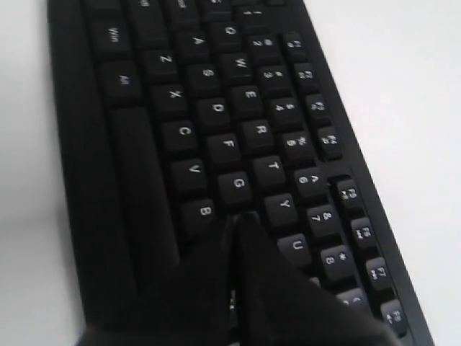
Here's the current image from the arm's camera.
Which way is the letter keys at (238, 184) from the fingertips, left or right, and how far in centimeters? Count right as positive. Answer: +0.3
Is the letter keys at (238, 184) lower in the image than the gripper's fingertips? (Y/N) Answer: N
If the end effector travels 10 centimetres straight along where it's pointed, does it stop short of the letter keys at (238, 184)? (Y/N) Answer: N
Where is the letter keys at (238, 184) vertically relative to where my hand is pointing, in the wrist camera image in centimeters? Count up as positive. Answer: +0.5
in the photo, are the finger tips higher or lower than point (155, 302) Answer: higher
